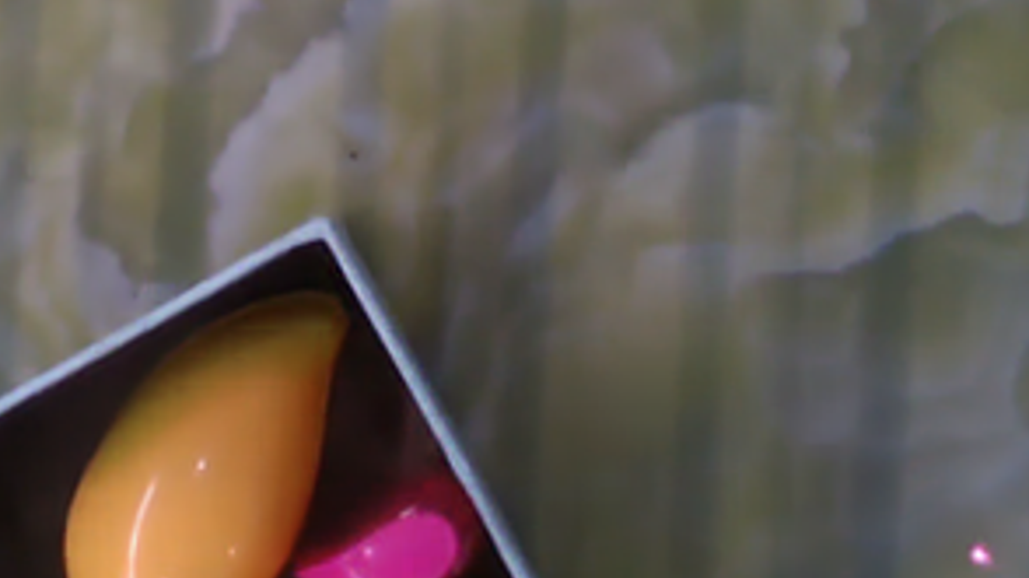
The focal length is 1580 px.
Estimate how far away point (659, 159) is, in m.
0.353
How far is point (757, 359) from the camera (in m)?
0.352
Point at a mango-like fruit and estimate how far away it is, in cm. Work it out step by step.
Pixel: (194, 492)
Opposite edges: (115, 430), (311, 496)
Span in pixels = √((311 − 115)² + (496 − 430)²) = 207 px
Real span ≈ 4.3 cm
Distance = focal length × real span ÷ span in pixels = 1580 × 4.3 ÷ 207 = 32.8 cm
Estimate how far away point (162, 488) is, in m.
0.319
